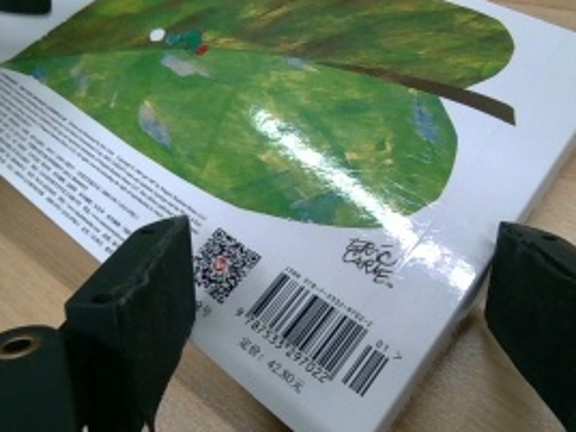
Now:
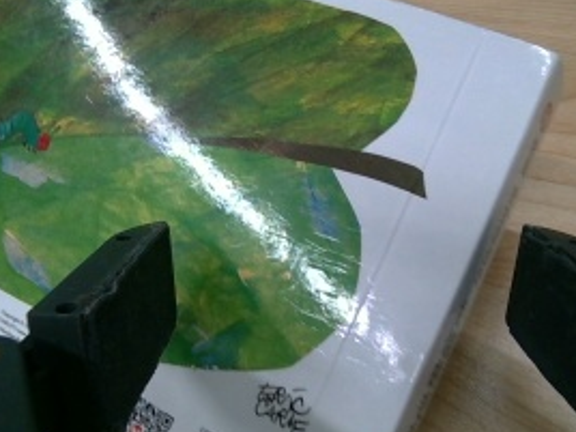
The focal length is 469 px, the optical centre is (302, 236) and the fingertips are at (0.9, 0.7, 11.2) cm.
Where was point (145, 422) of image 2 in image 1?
[231, 257]
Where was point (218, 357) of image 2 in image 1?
[314, 214]
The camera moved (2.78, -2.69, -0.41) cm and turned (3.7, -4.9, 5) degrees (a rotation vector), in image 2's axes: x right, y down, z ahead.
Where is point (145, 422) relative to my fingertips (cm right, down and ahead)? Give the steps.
Same point in image 1: (231, 257)
Lens distortion: small
Without the rotation = (231, 257) rotated by (-3.7, 4.9, -5) degrees = (275, 291)
Parallax in y = 291 - 422 = -131 px
Pixels from centre = 291 - 236 = 55 px
Depth = (focal length * move down - pixels from centre * move ahead) / parallax = (469 * (-2.69) - 55 * (-0.41)) / (-131) = (-1261.61 - (-22.55)) / (-131) = -1239.06 / (-131) = 9.5 cm
Right of the camera = (x - centre x) * depth / focal length = (145 - 302) * 9.5 / 469 = -3.2 cm
Down from the camera = (y - centre y) * depth / focal length = (422 - 236) * 9.5 / 469 = 3.8 cm
From the fingertips = (right, down, depth) - fingertips = (-3.2, 3.8, 9.5) - (0.9, 0.7, 11.2) = (-4.1, 3.1, -1.7) cm
Is that point where the fingertips would close? no
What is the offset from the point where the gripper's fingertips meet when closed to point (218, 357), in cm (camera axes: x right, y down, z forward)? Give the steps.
Same point in image 1: (314, 214)
Lens distortion: small
Without the rotation = (314, 214) rotated by (-3.7, 4.9, -5) degrees = (354, 242)
Parallax in x = 354 - 218 = 136 px
Pixels from centre = 354 - 302 = 52 px
Depth = (focal length * move right - pixels from centre * move ahead) / parallax = (469 * 2.78 - 52 * (-0.41)) / 136 = (1303.82 - (-21.32)) / 136 = 1325.14 / 136 = 9.7 cm
Right of the camera = (x - centre x) * depth / focal length = (218 - 302) * 9.7 / 469 = -1.7 cm
Down from the camera = (y - centre y) * depth / focal length = (357 - 236) * 9.7 / 469 = 2.5 cm
From the fingertips = (right, down, depth) - fingertips = (-1.7, 2.5, 9.7) - (0.9, 0.7, 11.2) = (-2.6, 1.8, -1.5) cm
Is that point where the fingertips would close? maybe
